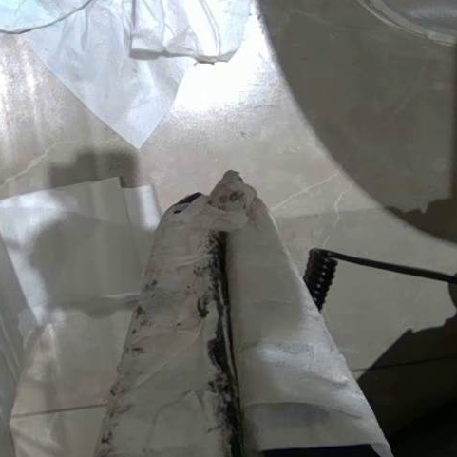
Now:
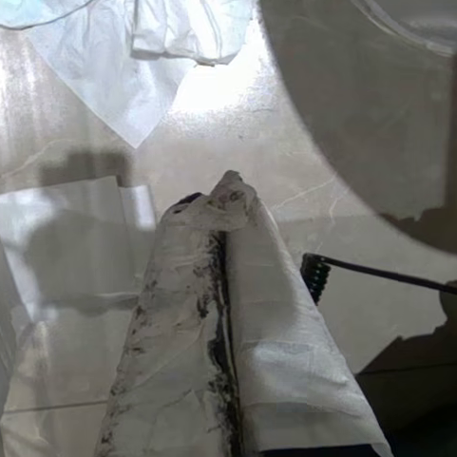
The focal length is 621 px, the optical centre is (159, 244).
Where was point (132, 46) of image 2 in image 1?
[131, 46]
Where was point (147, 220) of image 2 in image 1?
[152, 220]
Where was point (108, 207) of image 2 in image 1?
[112, 208]
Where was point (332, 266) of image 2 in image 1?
[339, 261]
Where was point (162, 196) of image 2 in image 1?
[166, 195]
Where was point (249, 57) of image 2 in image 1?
[249, 53]
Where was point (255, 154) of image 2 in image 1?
[258, 151]
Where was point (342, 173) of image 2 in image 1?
[346, 167]
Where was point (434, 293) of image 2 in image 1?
[443, 285]
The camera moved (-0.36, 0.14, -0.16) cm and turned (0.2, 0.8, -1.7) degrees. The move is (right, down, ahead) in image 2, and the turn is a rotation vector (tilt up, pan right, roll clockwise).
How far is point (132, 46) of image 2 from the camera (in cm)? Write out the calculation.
Same point in image 1: (131, 46)
Lens distortion: small
With the camera's turn undone = (131, 46) rotated by (-0.2, -0.8, 1.7) degrees = (128, 47)
Disparity in x = 128 - 132 = -4 px, too small to triangulate
Depth by eye ≈ 53.3 cm
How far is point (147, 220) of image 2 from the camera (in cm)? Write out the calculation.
Same point in image 1: (152, 220)
Lens distortion: small
With the camera's turn undone = (152, 220) rotated by (-0.2, -0.8, 1.7) degrees = (144, 222)
Disparity in x = 144 - 147 = -3 px, too small to triangulate
Depth by eye ≈ 57.4 cm
